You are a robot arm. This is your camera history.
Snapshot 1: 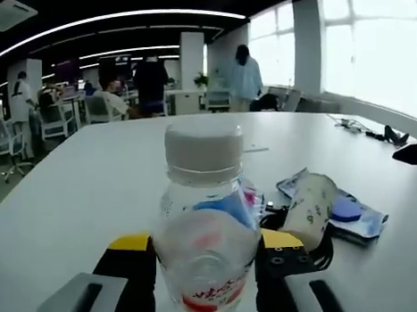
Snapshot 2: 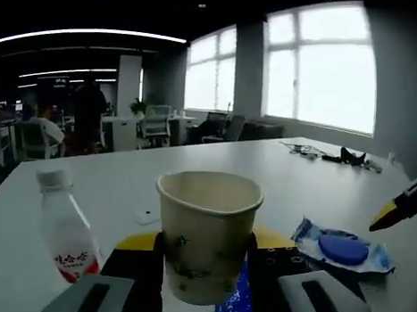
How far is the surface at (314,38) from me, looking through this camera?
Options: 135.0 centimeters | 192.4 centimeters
192.4 centimeters
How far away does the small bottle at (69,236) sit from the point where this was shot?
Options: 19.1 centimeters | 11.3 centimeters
11.3 centimeters
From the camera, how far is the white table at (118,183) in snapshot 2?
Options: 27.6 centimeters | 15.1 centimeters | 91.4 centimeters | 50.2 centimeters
50.2 centimeters
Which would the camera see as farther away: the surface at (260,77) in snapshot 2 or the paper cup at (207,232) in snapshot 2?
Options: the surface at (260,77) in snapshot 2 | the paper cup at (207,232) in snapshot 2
the surface at (260,77) in snapshot 2
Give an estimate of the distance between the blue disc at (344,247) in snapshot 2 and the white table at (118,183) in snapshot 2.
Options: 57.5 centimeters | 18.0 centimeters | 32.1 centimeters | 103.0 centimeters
57.5 centimeters
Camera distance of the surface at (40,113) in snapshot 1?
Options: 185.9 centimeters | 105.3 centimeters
185.9 centimeters
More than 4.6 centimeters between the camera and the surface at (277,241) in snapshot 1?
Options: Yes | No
Yes
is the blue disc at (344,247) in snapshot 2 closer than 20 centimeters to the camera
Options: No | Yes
No
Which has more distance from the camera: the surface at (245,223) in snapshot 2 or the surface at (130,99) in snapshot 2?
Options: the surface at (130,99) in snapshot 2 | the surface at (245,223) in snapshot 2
the surface at (130,99) in snapshot 2
